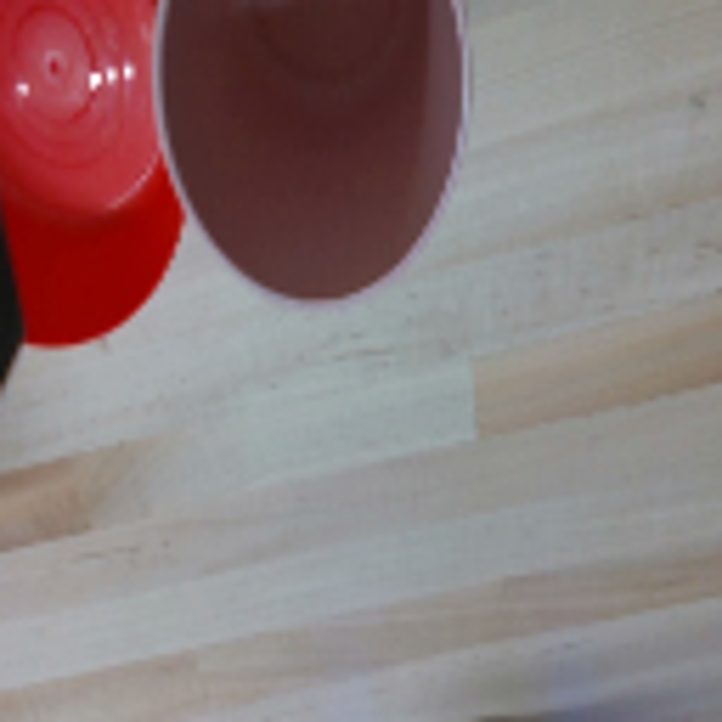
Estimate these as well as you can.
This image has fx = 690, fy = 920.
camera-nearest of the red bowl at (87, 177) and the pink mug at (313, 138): The pink mug.
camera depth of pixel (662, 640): 0.393 m.
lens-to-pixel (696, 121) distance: 0.280 m.
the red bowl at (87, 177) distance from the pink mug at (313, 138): 0.105 m.
